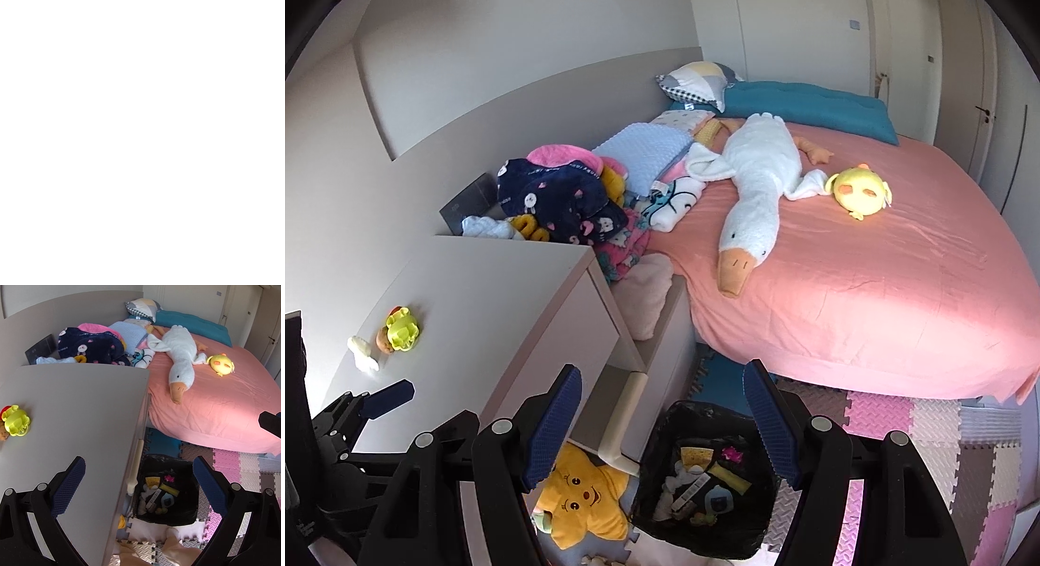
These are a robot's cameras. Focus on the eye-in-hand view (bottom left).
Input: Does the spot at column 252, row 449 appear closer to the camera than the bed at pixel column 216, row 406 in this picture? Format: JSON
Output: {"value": false}
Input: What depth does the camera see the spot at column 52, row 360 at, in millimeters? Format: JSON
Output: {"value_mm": 430}
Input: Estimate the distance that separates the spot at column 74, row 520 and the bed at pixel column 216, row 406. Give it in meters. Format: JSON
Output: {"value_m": 0.803}
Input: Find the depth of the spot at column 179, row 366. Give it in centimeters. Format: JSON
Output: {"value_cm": 66.3}
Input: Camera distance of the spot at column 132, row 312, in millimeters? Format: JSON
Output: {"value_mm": 1211}
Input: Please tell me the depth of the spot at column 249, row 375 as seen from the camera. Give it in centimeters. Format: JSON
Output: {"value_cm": 91.1}
